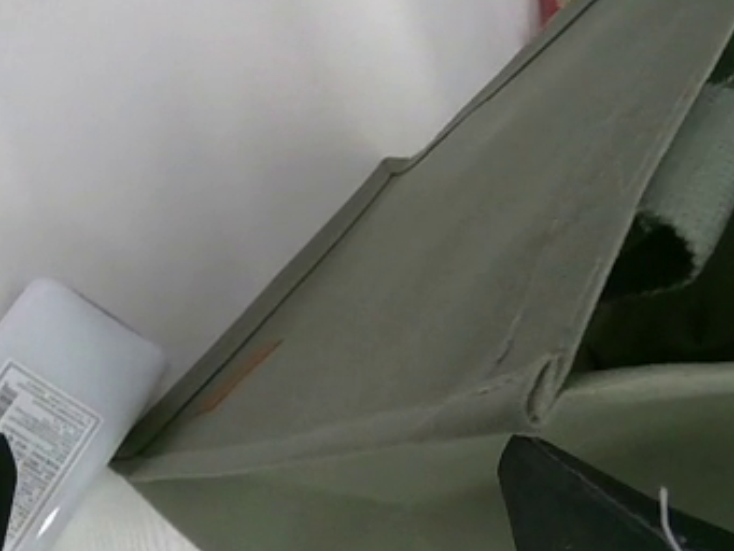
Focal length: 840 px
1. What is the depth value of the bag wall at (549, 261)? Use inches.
about 7.2 inches
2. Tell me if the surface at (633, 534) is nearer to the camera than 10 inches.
yes
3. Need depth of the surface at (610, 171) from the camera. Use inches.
about 7.4 inches
